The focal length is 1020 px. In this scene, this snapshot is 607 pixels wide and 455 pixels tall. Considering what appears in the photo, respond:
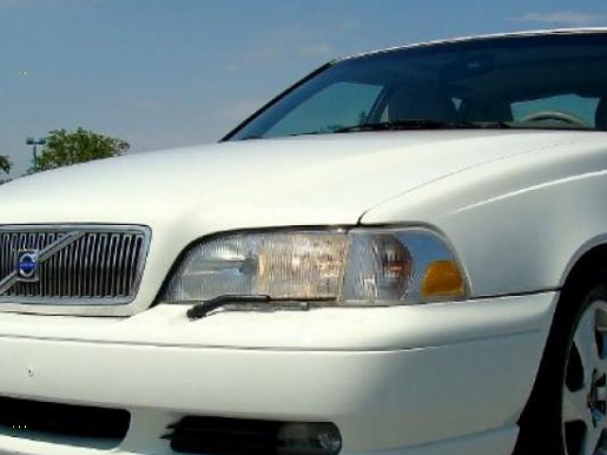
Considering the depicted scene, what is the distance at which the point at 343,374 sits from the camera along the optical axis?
2.21 meters

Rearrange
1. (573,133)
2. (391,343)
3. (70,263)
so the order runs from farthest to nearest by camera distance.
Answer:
1. (573,133)
2. (70,263)
3. (391,343)

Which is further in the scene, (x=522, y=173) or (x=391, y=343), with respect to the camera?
(x=522, y=173)

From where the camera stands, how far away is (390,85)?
13.5 feet

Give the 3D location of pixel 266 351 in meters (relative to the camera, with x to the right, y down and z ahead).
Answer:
(-0.08, 0.27, 2.24)

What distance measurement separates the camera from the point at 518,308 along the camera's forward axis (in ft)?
8.28

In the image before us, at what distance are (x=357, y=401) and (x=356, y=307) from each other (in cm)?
22

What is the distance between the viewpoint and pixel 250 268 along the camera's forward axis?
2421mm

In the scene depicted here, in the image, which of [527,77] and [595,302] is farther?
[527,77]

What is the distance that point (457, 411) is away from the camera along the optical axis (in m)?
2.37

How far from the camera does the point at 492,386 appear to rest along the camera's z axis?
244 centimetres

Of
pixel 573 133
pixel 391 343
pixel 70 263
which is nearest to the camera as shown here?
pixel 391 343

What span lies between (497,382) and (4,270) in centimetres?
136

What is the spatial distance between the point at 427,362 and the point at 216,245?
587 mm

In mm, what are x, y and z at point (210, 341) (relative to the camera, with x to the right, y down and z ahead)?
(-210, 257, 2300)

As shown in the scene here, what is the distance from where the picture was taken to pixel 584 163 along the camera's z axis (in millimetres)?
2960

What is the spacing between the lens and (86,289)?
8.48 feet

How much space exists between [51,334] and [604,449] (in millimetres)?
1656

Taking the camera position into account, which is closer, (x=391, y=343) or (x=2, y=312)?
(x=391, y=343)

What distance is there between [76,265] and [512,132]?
4.74 feet

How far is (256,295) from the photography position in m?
2.37

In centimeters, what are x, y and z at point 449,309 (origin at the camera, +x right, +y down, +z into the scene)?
(34, 19, 237)

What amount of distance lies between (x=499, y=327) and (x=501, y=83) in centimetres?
163
